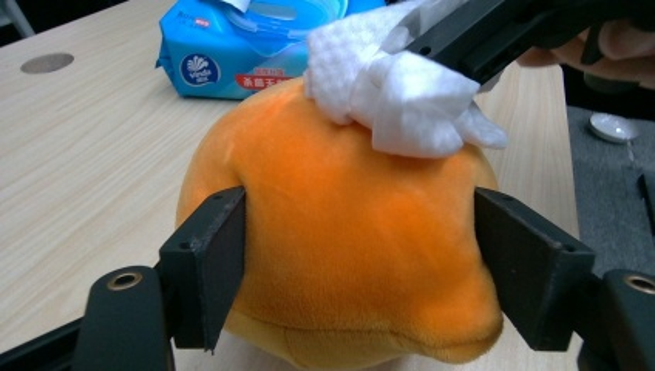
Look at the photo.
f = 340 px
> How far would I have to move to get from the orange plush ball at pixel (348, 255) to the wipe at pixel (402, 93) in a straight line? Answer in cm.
They're about 3.8 centimetres apart.
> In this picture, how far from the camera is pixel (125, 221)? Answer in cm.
It's roughly 21.0 centimetres from the lens.
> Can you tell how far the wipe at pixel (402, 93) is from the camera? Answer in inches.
Looks like 2.8 inches.
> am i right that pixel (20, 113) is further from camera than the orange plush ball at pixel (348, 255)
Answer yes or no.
Yes
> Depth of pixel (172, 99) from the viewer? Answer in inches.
Maybe 12.2 inches.
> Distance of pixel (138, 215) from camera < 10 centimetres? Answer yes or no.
No
